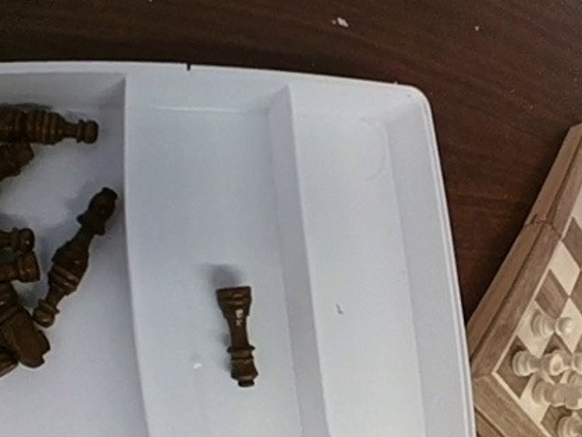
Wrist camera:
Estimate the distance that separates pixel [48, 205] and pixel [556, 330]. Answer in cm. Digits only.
31.1
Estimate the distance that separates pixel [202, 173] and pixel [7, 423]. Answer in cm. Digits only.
15.6
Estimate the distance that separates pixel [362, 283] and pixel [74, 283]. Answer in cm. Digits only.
15.2
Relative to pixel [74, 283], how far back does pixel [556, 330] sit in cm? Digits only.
8.3
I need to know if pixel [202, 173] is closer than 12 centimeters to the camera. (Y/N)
N
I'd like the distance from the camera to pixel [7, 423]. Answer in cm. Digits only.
17.4
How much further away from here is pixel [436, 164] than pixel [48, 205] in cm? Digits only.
4.5
